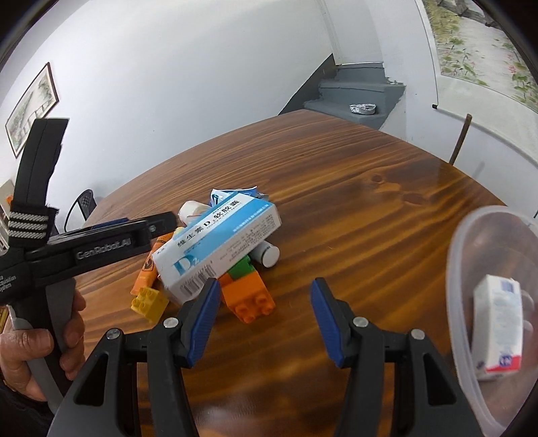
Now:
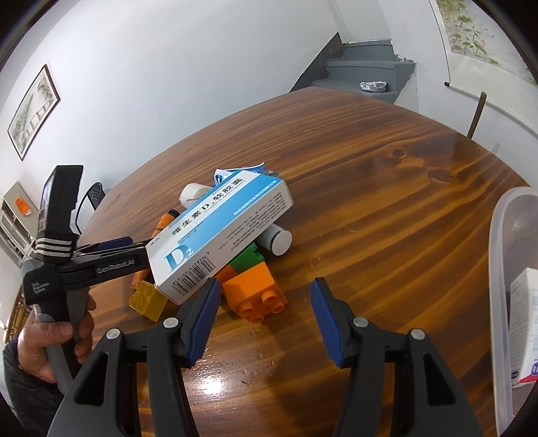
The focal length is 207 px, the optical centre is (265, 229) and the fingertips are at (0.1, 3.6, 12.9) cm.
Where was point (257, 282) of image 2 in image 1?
[251, 287]
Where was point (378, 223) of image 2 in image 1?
[354, 240]
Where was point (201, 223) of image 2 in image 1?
[204, 237]
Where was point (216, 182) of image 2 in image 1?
[212, 201]
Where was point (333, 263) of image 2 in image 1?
[314, 274]
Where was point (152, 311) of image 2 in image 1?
[153, 314]
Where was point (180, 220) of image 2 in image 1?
[183, 234]
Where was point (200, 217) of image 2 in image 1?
[203, 232]
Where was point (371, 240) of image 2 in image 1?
[347, 255]
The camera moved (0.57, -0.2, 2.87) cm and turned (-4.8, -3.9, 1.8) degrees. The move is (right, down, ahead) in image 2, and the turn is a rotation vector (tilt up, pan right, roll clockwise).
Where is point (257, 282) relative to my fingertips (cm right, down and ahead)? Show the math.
Same point in image 1: (251, 287)
Lens distortion: small
Without the rotation = (251, 287) rotated by (4.8, 3.9, -1.8) degrees = (267, 269)
Shift in y = 269 − 282 = -13 px
Pixels from centre = 269 − 229 = 40 px
Depth = (focal length × move down − pixels from centre × move ahead) ÷ shift = (207 × (-0.2) − 40 × 2.87) ÷ (-13) = (-41.4 − 114.8) ÷ (-13) = -156.2 ÷ (-13) = 12.0 cm
Right of the camera = (x − centre x) × depth ÷ focal length = (257 − 265) × 12.0 ÷ 207 = -0.5 cm
Down from the camera = (y − centre y) × depth ÷ focal length = (282 − 229) × 12.0 ÷ 207 = 3.1 cm
From the fingertips = (right, down, depth) − fingertips = (-0.5, 3.1, 12.0) − (0.1, 3.6, 12.9) = (-0.6, -0.5, -0.9) cm
Between the fingers? yes
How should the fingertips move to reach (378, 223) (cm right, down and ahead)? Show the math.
Same point in image 1: (354, 240)
Lens distortion: too large to triangulate
Depth ≈ 15.1 cm
Right of the camera ≈ 9.3 cm
Down from the camera ≈ -0.5 cm
From the fingertips = (right, down, depth) − fingertips = (9.3, -0.5, 15.1) − (0.1, 3.6, 12.9) = (9.2, -4.1, 2.2) cm
Between the fingers? no
